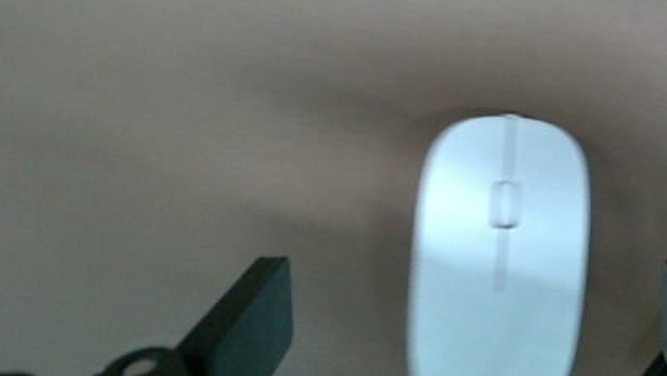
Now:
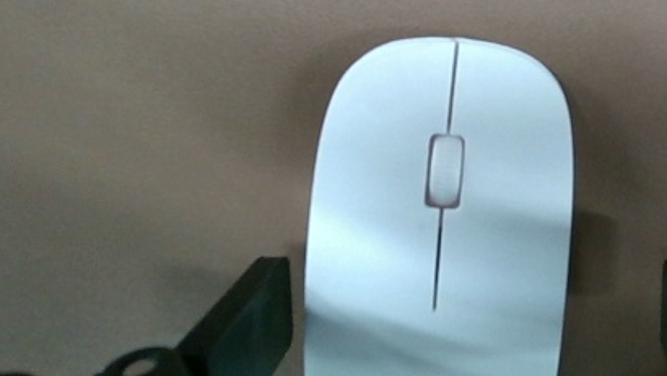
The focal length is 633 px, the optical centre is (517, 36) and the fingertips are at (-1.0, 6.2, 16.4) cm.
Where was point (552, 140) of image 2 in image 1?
[574, 183]
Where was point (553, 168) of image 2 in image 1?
[575, 201]
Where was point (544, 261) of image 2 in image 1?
[568, 261]
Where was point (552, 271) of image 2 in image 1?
[574, 267]
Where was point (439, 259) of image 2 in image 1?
[498, 261]
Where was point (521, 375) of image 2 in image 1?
[553, 333]
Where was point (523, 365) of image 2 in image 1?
[554, 327]
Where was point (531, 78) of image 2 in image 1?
[560, 144]
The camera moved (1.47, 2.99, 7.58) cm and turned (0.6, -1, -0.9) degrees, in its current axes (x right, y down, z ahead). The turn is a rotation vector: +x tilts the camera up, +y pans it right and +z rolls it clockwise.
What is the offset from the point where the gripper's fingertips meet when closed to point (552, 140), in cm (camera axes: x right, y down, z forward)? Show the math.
Match in image 1: (574, 183)
Lens distortion: small
With the camera's turn undone = (574, 183) rotated by (-0.6, 1, 0.9) degrees = (583, 191)
Disparity in y = 191 - 140 = 51 px
Pixels from centre = 191 - 36 = 155 px
Depth = (focal length * move down - pixels from centre * move ahead) / disparity = (633 * 2.99 - 155 * 7.58) / 51 = (1892.67 - 1174.9) / 51 = 717.77 / 51 = 14.1 cm
Right of the camera = (x - centre x) * depth / focal length = (552 - 517) * 14.1 / 633 = 0.8 cm
Down from the camera = (y - centre y) * depth / focal length = (140 - 36) * 14.1 / 633 = 2.3 cm
Offset = (right, down, depth) - fingertips = (0.8, 2.3, 14.1) - (-1.0, 6.2, 16.4) = (1.8, -3.9, -2.3) cm
Would the fingertips close on that exact spot? no
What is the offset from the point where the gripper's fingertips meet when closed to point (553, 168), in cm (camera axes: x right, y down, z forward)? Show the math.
Match in image 1: (575, 201)
Lens distortion: small
With the camera's turn undone = (575, 201) rotated by (-0.6, 1, 0.9) degrees = (584, 209)
Disparity in y = 209 - 168 = 41 px
Pixels from centre = 209 - 36 = 173 px
Depth = (focal length * move down - pixels from centre * move ahead) / disparity = (633 * 2.99 - 173 * 7.58) / 41 = (1892.67 - 1311.34) / 41 = 581.33 / 41 = 14.2 cm
Right of the camera = (x - centre x) * depth / focal length = (553 - 517) * 14.2 / 633 = 0.8 cm
Down from the camera = (y - centre y) * depth / focal length = (168 - 36) * 14.2 / 633 = 3.0 cm
Offset = (right, down, depth) - fingertips = (0.8, 3.0, 14.2) - (-1.0, 6.2, 16.4) = (1.8, -3.2, -2.2) cm
Would the fingertips close on that exact spot? no
